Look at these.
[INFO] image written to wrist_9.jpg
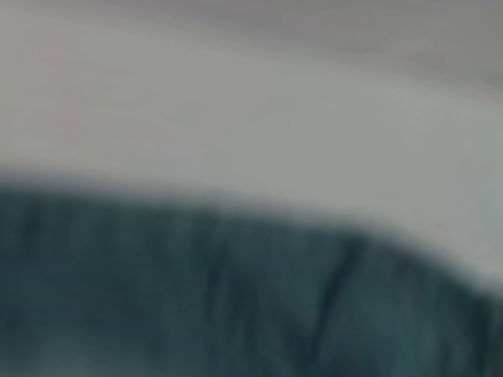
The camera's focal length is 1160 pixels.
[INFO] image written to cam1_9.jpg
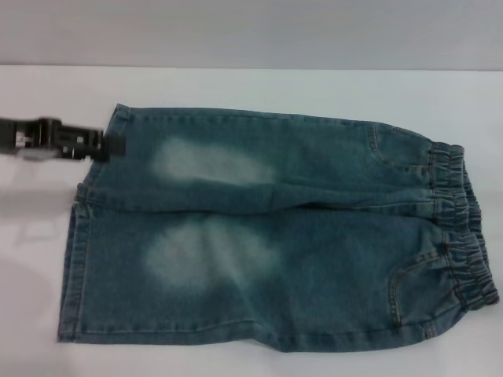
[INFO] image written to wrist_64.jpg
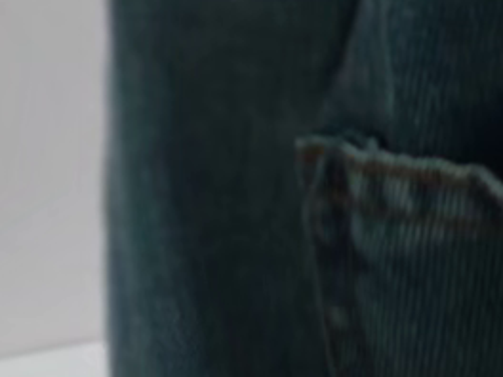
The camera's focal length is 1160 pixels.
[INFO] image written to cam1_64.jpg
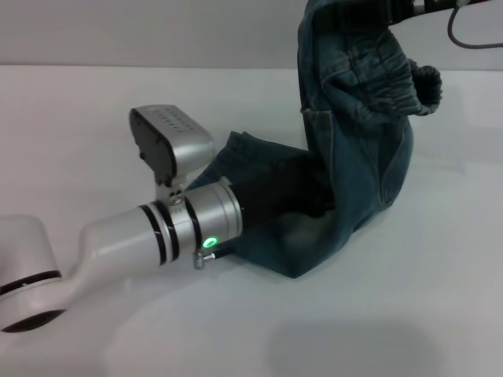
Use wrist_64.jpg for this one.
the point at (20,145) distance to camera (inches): 17
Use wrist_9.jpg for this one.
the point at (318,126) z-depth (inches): 22
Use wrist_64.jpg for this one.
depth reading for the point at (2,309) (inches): 18
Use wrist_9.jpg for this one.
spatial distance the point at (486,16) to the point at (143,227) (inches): 13
